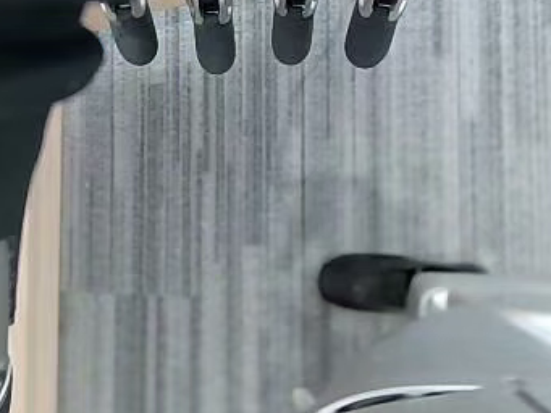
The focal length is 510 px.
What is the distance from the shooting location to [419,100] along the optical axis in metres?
0.629

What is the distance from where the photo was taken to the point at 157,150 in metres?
0.678

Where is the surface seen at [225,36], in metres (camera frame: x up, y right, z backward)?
(0.060, -0.017, -0.174)

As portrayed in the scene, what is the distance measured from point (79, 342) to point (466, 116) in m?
0.569

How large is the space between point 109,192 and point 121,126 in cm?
9.6

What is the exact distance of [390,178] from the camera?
632 mm

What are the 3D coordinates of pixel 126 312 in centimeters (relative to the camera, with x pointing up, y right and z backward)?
(-14.3, -20.0, -67.7)

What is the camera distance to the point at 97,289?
68.4 centimetres

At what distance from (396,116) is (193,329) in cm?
36.7

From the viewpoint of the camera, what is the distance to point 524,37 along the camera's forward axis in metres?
0.613

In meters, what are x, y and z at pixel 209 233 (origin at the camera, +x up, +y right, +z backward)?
(-0.035, -0.086, -0.663)

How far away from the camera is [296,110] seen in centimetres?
64.9

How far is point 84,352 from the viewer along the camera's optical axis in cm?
68.4

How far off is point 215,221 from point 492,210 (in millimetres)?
318

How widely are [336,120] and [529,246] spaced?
248 mm

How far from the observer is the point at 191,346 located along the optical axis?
0.662 m

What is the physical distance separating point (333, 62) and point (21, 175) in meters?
0.621

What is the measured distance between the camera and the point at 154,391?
66.7cm
